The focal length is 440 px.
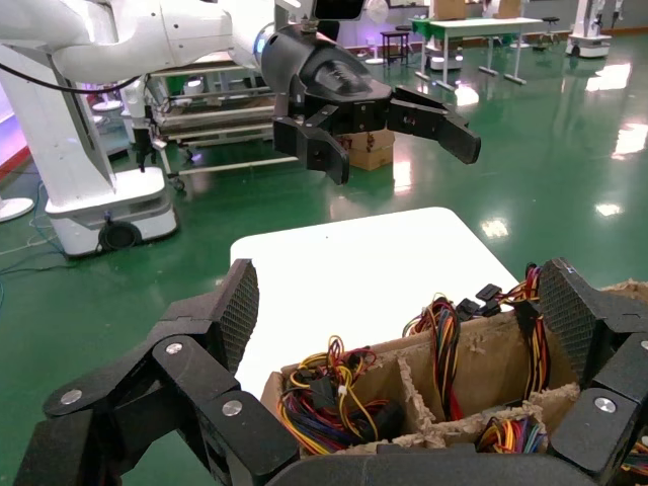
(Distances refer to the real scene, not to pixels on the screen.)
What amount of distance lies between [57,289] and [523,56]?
6.120m

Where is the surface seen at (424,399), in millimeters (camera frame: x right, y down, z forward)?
(97, 151, 416)

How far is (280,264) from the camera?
985mm

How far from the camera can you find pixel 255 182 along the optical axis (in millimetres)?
2920

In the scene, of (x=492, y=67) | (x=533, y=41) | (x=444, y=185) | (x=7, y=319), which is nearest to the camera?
(x=7, y=319)

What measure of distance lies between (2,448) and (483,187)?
2.523 metres

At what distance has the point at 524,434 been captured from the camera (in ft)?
0.975

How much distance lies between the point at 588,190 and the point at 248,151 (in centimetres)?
238.6

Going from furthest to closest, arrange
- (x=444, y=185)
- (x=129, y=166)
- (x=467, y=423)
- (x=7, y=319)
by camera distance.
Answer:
(x=129, y=166)
(x=444, y=185)
(x=7, y=319)
(x=467, y=423)

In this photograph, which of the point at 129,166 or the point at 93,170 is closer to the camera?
the point at 93,170

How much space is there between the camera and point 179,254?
227.7cm

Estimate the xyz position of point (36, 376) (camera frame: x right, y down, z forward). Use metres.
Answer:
(-1.023, 0.478, 1.674)

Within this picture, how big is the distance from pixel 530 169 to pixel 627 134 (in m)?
1.170

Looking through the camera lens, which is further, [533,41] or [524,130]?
[533,41]

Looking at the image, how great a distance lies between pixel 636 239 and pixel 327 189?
1.740m

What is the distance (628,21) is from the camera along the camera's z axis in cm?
674.3

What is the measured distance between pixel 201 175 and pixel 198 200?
1.213ft

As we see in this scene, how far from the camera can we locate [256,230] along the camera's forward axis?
2.430 metres

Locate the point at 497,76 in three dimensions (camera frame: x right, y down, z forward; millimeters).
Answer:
(2014, -1937, 4954)

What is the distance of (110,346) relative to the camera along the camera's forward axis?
5.796 feet

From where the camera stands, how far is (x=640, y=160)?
2866 mm

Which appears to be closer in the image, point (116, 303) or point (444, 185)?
point (116, 303)

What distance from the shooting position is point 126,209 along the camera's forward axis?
2218 millimetres
